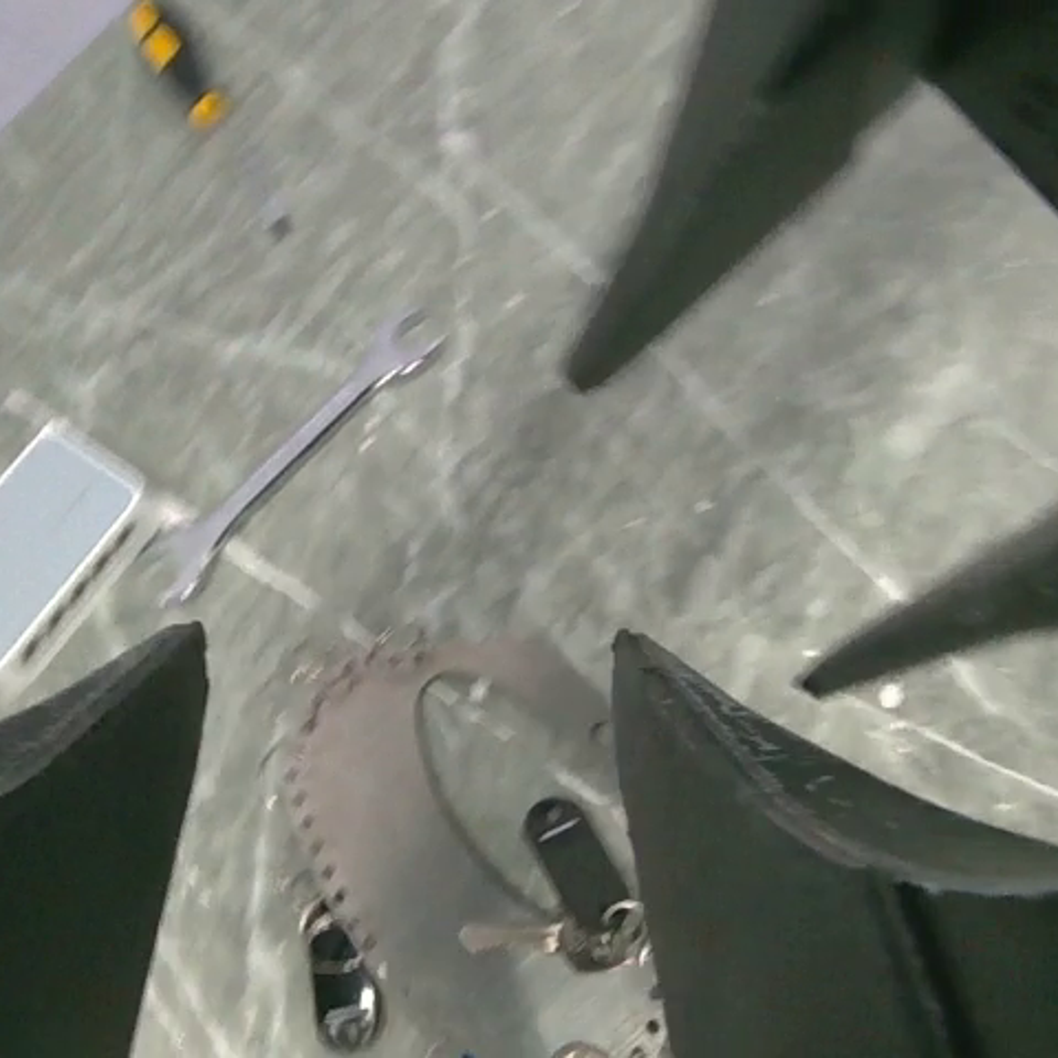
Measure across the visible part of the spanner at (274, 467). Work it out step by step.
Real size ≈ 15.2 cm
Edge pixels: (176, 566), (419, 323)
Size in pixels = sqrt((419 - 176)^2 + (566 - 323)^2) = 344 px
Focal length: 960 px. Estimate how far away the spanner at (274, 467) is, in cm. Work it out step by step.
Distance = focal length * real size / size in pixels = 960 * 15.2 / 344 = 42.4 cm
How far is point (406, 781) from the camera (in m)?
0.346
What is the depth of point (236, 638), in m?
0.387
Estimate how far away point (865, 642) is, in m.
0.148
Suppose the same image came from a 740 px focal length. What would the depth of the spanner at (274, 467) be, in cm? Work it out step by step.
Distance = focal length * real size / size in pixels = 740 * 15.2 / 344 = 32.7 cm
